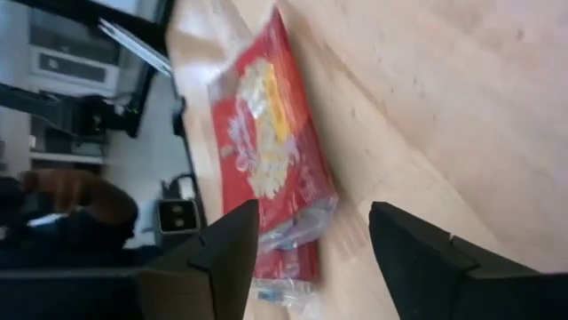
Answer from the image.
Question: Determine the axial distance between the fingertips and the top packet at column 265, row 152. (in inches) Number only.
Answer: 3.8

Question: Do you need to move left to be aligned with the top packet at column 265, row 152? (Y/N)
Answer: Y

